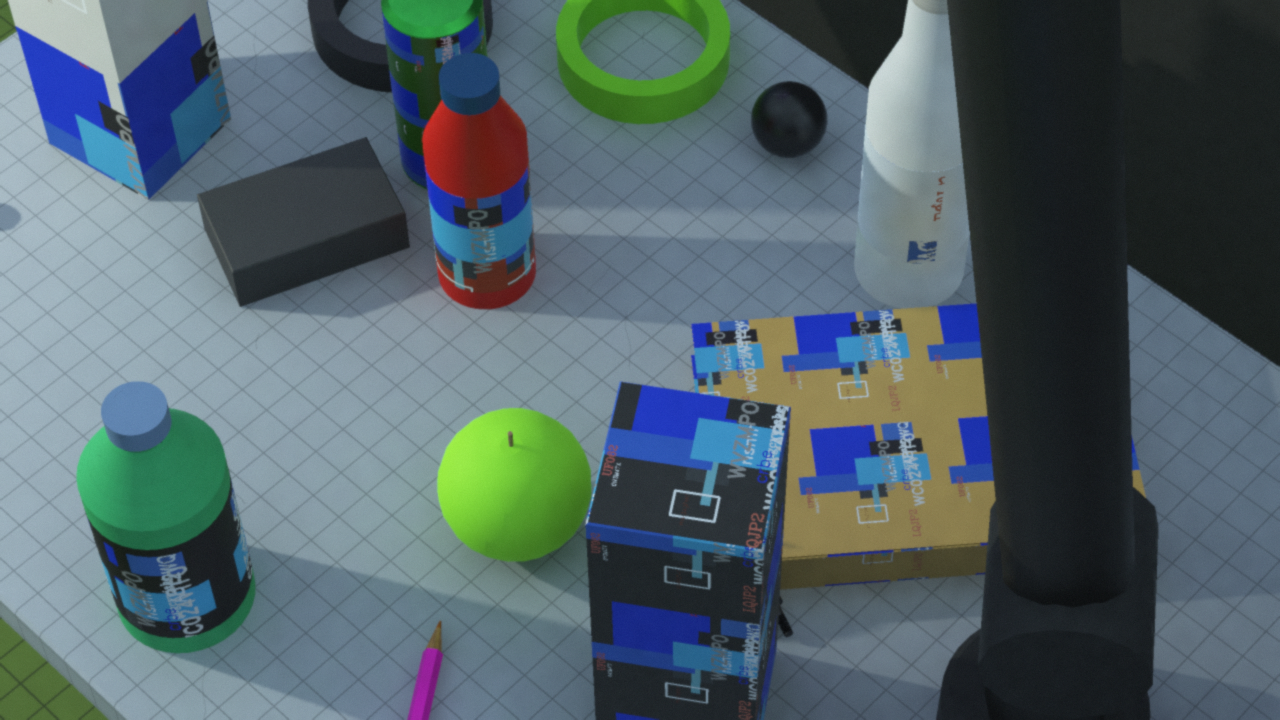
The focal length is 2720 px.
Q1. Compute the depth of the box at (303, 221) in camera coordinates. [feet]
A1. Maybe 4.8 feet.

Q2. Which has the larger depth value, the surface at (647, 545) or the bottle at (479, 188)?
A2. The bottle at (479, 188) is more distant.

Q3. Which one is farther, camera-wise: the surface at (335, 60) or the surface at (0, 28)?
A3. That's the surface at (0, 28).

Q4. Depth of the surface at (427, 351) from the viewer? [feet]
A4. It's roughly 4.8 feet from the lens.

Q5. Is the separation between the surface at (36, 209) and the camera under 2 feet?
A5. nope

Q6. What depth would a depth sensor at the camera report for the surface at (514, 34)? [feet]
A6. Close to 5.2 feet.

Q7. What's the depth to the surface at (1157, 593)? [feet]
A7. Maybe 4.5 feet.

